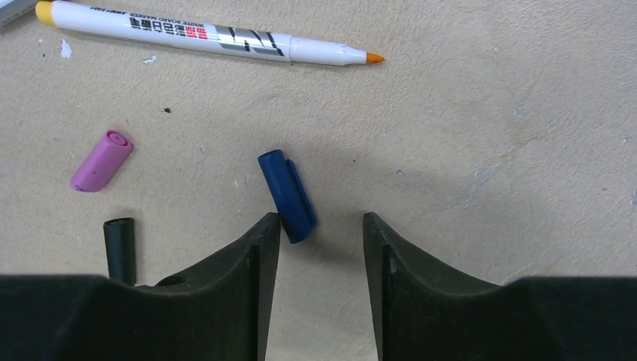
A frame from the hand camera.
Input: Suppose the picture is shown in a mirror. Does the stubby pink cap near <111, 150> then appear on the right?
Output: Yes.
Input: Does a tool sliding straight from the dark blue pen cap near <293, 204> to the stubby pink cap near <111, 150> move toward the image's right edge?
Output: No.
